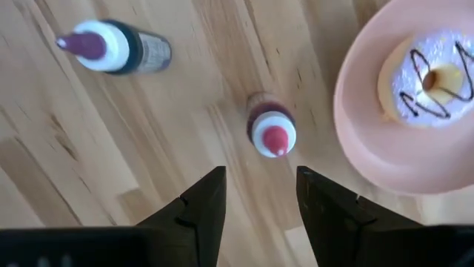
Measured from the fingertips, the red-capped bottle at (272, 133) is 0.04 m away.
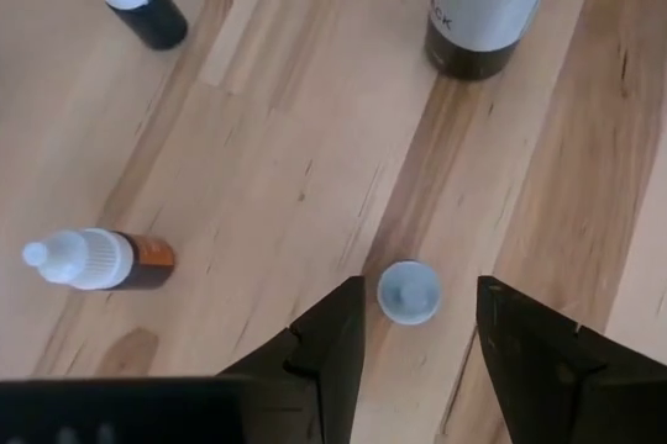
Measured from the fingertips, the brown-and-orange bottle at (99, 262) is 0.09 m away.
